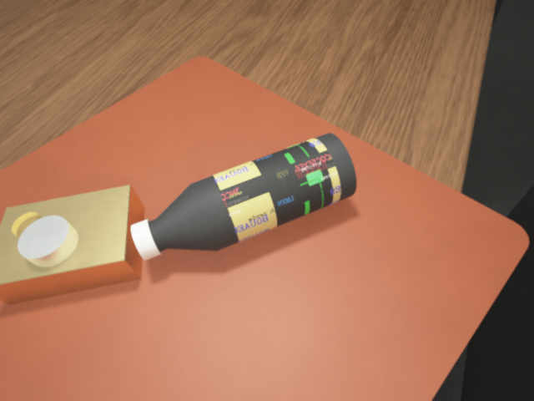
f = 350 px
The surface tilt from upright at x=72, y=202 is 90°.
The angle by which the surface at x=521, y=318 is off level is 90°.
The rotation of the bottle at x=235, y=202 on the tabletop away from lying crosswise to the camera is 23°.
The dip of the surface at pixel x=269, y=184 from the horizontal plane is 26°.
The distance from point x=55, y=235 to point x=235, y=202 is 0.139 m.
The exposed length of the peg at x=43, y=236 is 0.014 m.
